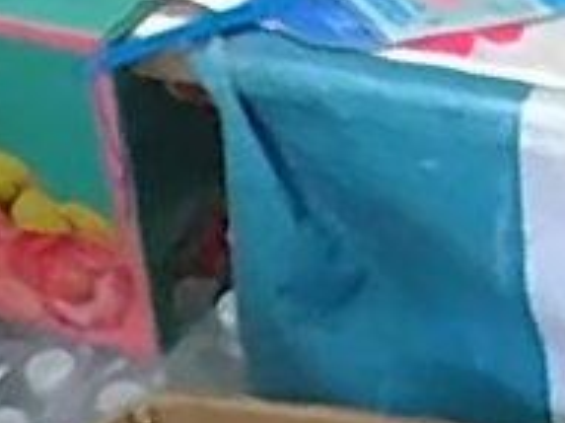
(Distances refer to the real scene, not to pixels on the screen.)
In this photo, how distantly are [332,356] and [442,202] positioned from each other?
0.136 metres

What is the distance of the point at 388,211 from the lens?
2.707ft

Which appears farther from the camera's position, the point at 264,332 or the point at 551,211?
the point at 264,332

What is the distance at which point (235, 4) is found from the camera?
813 millimetres

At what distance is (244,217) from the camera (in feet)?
2.757

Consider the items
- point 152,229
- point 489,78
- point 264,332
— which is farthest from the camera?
point 152,229

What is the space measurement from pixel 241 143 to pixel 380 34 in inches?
3.46

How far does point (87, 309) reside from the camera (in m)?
1.082

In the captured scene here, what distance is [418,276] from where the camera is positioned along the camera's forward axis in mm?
860

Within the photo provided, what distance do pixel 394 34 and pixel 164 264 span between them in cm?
33.1

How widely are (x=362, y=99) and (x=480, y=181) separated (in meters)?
0.065

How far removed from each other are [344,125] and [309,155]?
0.038 meters

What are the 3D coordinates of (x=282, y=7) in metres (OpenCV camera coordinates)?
(0.000, -0.097, 0.797)

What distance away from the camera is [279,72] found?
778 millimetres

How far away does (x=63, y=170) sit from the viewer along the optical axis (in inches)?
40.33

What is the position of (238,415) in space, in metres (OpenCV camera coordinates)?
(-0.023, 0.108, 0.900)

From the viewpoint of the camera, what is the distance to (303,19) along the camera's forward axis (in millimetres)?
787

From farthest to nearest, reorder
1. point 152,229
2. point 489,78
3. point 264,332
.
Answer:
point 152,229, point 264,332, point 489,78

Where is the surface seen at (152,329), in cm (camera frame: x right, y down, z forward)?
(-8.1, 7.4, 106.9)

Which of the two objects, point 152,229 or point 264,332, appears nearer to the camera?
point 264,332

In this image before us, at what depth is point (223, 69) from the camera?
2.588 ft

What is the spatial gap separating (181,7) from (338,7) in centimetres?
7.7
